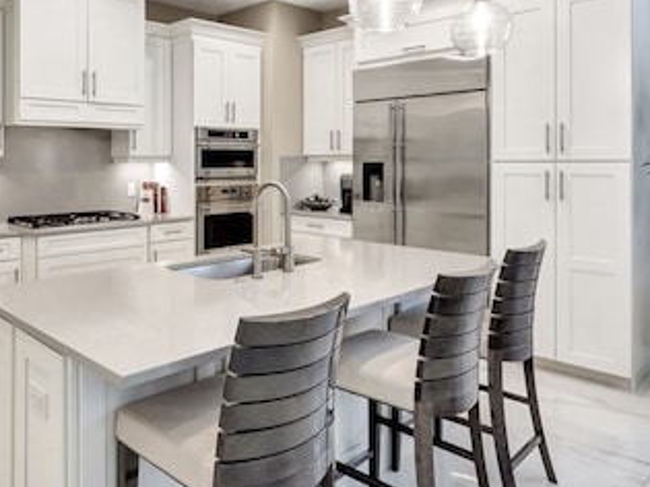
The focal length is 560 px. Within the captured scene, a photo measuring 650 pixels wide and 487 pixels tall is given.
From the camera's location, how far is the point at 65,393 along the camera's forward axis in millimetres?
1430

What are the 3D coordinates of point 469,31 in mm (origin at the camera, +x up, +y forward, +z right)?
(982, 2692, 636)

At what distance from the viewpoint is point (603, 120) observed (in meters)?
3.79

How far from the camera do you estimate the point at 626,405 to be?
3746 mm

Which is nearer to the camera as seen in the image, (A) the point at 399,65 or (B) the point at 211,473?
(B) the point at 211,473

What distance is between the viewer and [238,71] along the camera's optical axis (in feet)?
15.8

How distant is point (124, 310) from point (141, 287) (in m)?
0.30

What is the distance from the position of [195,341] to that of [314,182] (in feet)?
14.3

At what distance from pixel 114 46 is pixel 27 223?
147 cm

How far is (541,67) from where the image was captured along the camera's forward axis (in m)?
3.94

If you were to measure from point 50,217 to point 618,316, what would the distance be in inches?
149

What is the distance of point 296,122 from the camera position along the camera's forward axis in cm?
536

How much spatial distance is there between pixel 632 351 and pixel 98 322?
336 centimetres

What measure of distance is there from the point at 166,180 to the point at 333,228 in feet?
4.96

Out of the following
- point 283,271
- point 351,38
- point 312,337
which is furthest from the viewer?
point 351,38

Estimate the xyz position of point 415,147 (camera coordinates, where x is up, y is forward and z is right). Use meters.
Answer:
(0.74, 4.40, 0.63)

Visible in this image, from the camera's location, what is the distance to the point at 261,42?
198 inches

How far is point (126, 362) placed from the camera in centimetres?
129

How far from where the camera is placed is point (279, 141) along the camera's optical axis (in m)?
5.19

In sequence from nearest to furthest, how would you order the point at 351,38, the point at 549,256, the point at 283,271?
the point at 283,271
the point at 549,256
the point at 351,38

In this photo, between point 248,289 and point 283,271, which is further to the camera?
point 283,271

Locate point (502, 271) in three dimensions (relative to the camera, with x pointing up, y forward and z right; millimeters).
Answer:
(-83, 2258, 605)

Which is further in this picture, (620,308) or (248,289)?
(620,308)
